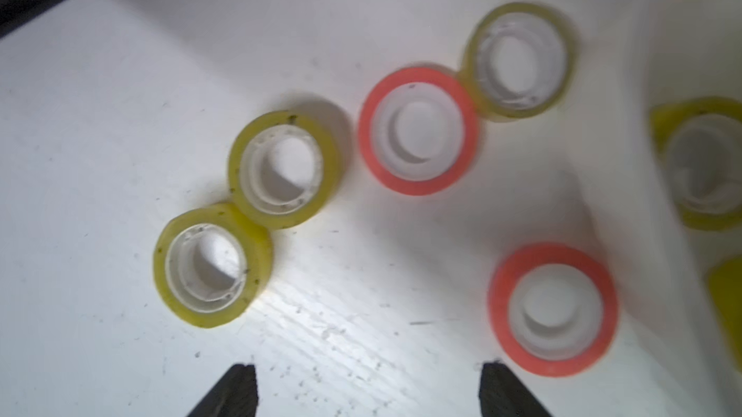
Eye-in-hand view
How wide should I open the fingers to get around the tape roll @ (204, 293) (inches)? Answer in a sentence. The estimated width of the tape roll @ (204, 293) is 1.9 in.
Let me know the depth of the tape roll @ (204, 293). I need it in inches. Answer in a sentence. The estimated depth of the tape roll @ (204, 293) from the camera is 6.3 in.
